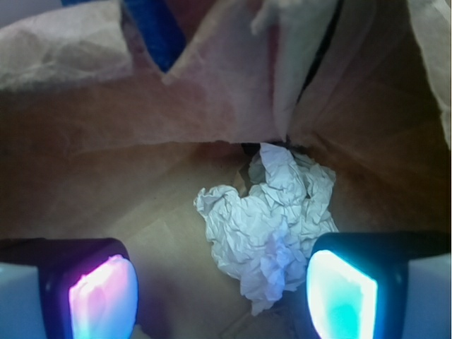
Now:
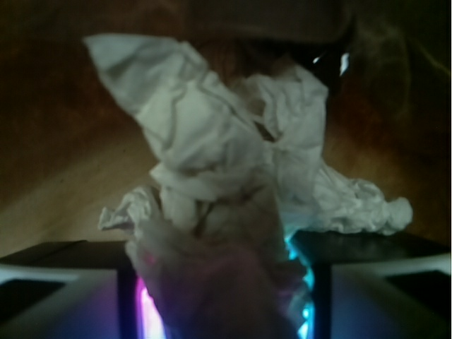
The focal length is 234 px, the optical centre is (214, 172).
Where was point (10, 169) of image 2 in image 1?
[127, 192]
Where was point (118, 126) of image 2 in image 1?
[184, 165]
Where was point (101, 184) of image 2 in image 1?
[177, 199]
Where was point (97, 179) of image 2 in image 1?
[174, 196]
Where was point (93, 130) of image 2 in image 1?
[171, 168]
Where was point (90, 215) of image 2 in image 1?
[172, 216]
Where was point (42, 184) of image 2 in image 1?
[145, 200]
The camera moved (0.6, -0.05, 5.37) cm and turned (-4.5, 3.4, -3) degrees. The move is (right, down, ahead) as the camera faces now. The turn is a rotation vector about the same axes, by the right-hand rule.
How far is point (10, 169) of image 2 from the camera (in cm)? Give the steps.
In image 1: (127, 192)
Lens distortion: too large to triangulate
Depth by eye ≈ 6.0 cm
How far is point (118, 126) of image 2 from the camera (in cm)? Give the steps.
In image 1: (184, 165)
Lens distortion: small
Without the rotation = (184, 165) rotated by (4.5, -3.4, 3) degrees = (170, 144)
Parallax in x = 170 − 118 = 52 px
Pixels from centre = 170 − 214 = -44 px
Depth = (focal length × move right − pixels from centre × move ahead) ÷ parallax = (234 × 0.6 − (-44) × 5.37) ÷ 52 = (140.4 − (-236.28)) ÷ 52 = 376.68 ÷ 52 = 7.2 cm
